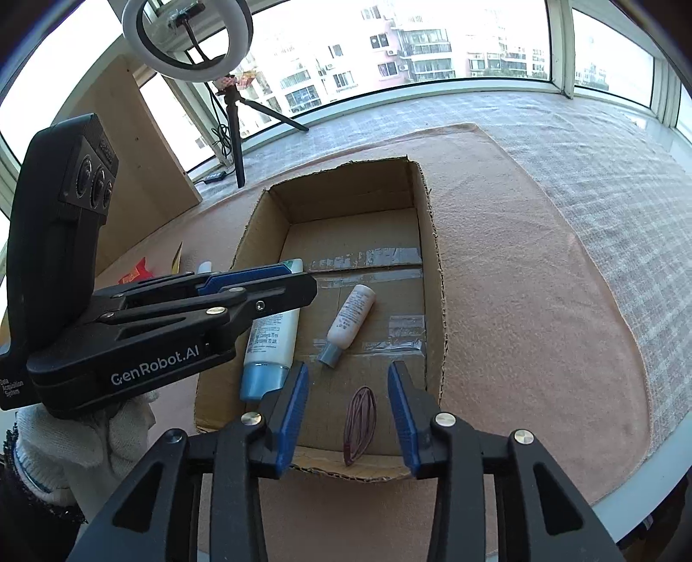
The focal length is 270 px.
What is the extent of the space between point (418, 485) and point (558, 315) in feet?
0.595

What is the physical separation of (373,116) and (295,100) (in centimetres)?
18.5

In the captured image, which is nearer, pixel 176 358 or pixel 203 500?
pixel 176 358

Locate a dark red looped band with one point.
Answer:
(359, 424)

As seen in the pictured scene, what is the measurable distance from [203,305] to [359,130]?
1.524 ft

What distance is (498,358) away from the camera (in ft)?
0.601

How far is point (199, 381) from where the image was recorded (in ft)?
0.572

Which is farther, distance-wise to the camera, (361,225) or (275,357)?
(361,225)

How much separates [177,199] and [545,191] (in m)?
0.645

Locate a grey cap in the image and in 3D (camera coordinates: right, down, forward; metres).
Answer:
(330,354), at (-0.013, 0.043, 0.207)

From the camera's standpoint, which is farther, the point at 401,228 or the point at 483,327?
the point at 401,228

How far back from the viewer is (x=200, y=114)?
392 mm

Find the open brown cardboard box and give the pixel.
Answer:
(433, 260)

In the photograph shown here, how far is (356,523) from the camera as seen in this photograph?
0.151 metres

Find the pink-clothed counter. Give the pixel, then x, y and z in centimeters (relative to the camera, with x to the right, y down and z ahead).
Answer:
[541, 268], at (18.4, -3.0, 20.3)

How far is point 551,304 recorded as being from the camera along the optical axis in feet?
0.611

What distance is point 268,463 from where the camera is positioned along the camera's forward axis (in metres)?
0.063

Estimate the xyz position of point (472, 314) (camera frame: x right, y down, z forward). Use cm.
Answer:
(10.5, 1.2, 20.7)

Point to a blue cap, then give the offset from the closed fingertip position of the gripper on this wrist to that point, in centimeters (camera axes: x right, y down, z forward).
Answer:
(263,381), offset (-6.6, 2.6, 6.3)

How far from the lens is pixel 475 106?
1.258 ft

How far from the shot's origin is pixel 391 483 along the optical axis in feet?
0.533

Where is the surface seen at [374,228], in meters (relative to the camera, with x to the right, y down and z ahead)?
(0.029, -0.077, 0.276)
